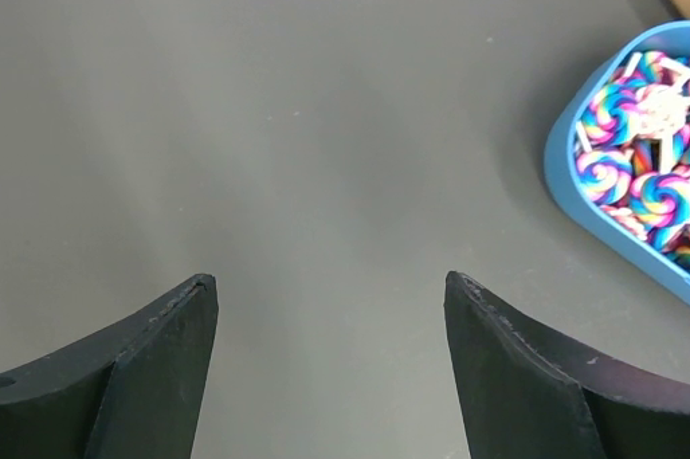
Q1. Distance the end effector must still advance to draw even with the blue tray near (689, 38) in mm?
A1. 140 millimetres

Q2. how far left-right is the blue tray relative to the hand
Use mm.
A2. 167 millimetres to the right

